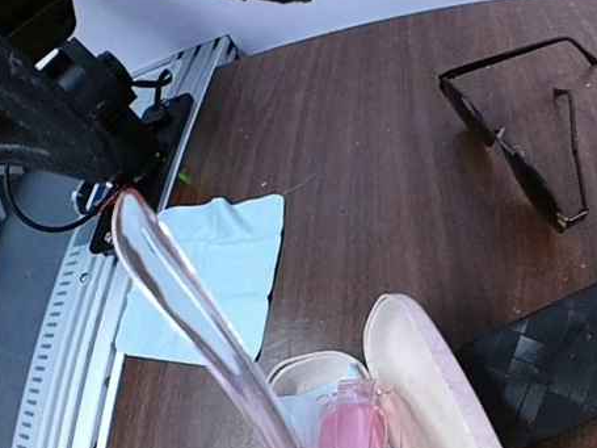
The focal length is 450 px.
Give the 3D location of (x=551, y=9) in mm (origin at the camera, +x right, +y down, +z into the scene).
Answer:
(241, -212, 350)

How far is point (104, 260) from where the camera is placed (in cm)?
39.0

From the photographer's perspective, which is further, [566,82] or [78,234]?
[78,234]

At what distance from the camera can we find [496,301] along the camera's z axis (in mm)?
235

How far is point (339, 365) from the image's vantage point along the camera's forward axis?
0.776ft

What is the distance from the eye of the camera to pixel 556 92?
0.956ft

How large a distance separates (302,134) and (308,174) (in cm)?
4.8

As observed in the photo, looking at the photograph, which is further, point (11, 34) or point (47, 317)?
point (47, 317)

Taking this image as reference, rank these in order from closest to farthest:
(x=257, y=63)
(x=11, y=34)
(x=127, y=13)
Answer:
(x=11, y=34) < (x=257, y=63) < (x=127, y=13)

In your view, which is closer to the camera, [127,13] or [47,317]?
[47,317]

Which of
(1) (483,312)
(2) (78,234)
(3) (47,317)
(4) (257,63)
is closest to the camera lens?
(1) (483,312)

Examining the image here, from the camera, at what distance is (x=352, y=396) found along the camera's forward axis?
0.217 meters

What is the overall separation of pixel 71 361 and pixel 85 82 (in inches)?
9.22

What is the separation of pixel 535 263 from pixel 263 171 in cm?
22.6

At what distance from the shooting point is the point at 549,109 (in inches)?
11.43

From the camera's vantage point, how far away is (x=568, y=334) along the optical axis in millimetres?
175

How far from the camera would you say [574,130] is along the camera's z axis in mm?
268

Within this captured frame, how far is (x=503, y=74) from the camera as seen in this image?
12.88 inches

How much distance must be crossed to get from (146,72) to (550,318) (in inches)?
22.86

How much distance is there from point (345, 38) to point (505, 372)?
0.368m

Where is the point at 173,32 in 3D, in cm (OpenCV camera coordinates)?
(-16.6, -25.6, 54.2)

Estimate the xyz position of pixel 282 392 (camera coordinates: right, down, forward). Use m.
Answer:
(-0.009, 0.090, 0.229)
